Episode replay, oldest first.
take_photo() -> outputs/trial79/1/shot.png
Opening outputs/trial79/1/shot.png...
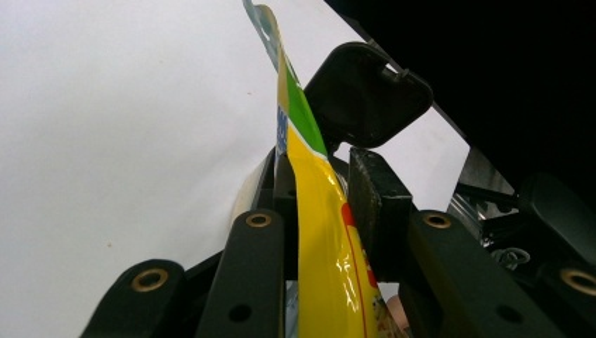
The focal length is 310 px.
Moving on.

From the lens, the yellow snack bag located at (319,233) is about 80 mm away.
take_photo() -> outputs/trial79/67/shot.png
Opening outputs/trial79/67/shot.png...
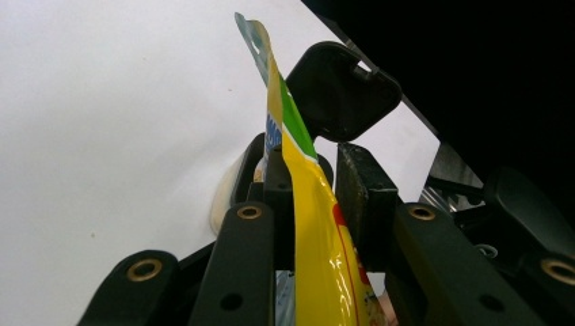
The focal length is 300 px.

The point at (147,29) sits 300 mm from the camera.
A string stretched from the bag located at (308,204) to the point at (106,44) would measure 290 mm.
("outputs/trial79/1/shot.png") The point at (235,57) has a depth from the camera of 328 mm.
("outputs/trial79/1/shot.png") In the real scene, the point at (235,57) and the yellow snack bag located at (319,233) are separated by 292 mm, point to point.
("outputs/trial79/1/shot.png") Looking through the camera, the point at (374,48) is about 173 mm away.
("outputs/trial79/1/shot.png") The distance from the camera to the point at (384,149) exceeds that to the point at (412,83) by 192 mm.
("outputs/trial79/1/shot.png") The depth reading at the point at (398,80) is 183 mm.
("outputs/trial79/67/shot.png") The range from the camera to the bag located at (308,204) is 83 mm.
